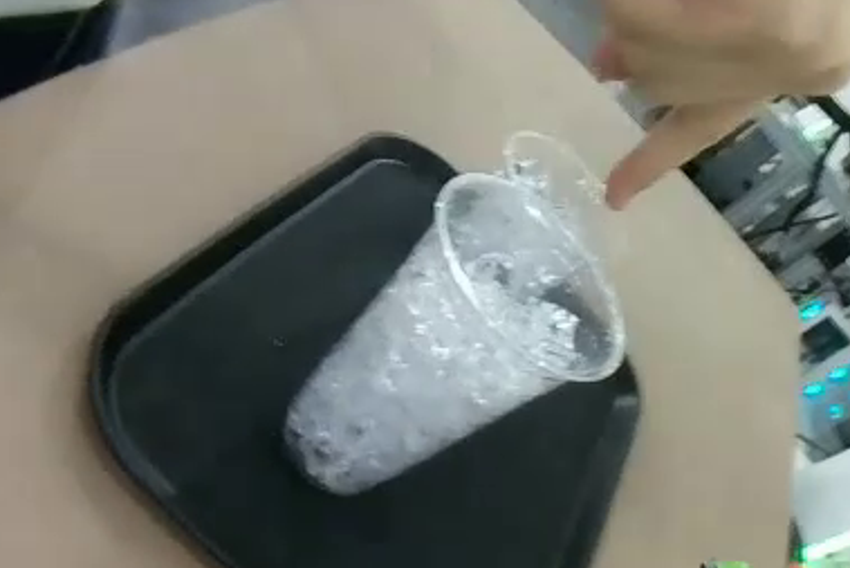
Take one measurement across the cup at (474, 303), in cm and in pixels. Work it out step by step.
Physical span ~ 13.2 cm
Opposite edges: (308, 381), (591, 249)
Span in the image = sqrt((591 - 308)**2 + (381 - 249)**2) = 312 px
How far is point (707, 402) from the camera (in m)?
0.666
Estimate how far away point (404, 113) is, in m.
0.581
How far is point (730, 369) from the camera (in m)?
0.729
